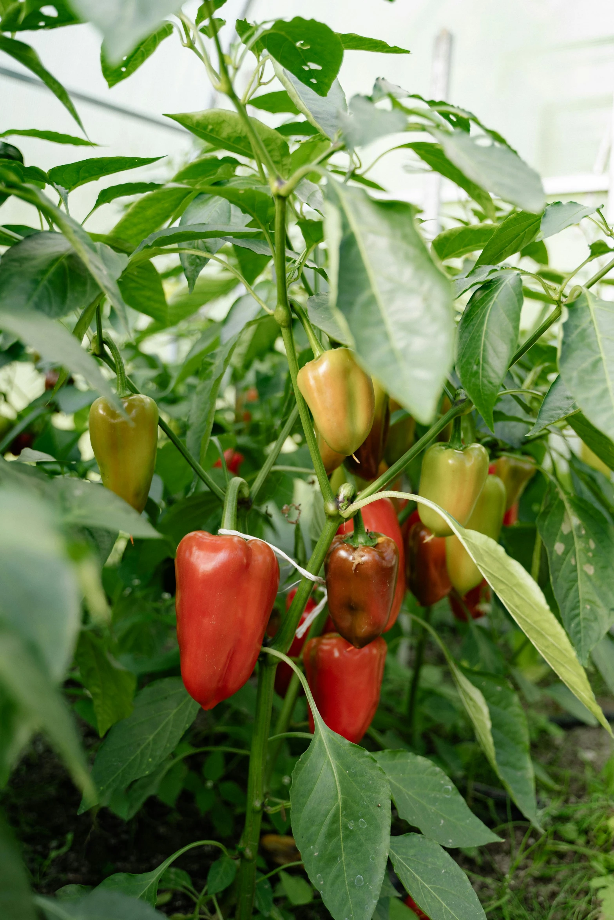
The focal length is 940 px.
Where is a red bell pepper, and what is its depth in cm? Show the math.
Location: (223, 605)
Edges: (212, 708), (236, 477)
Size in pixels = √((236 − 212)² + (708 − 477)²) = 232 px
True size ≈ 13.1 cm
Distance from the camera = focal length × true size / size in pixels = 940 × 13.1 / 232 = 53.1 cm
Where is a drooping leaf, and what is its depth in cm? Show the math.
Location: (389, 296)
Edges: (347, 186), (432, 416)
Size in pixels = √((432 − 347)² + (416 − 186)²) = 245 px
True size ≈ 10.0 cm
Distance from the camera = focal length × true size / size in pixels = 940 × 10.0 / 245 = 38.4 cm
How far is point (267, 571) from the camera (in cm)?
53.7
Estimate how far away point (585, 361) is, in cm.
45.9
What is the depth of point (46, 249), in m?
0.45
